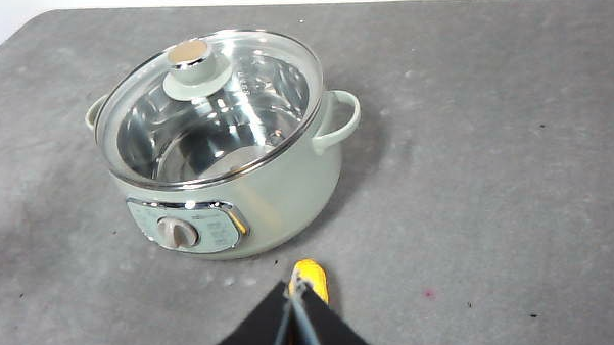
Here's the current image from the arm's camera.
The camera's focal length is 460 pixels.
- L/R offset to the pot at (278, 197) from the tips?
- Left: 17 millimeters.
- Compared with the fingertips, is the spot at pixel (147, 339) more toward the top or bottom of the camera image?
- Bottom.
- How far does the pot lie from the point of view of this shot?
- 430 millimeters.
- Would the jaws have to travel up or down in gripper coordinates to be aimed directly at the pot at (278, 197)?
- Down.
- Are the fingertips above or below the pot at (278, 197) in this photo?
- Below.
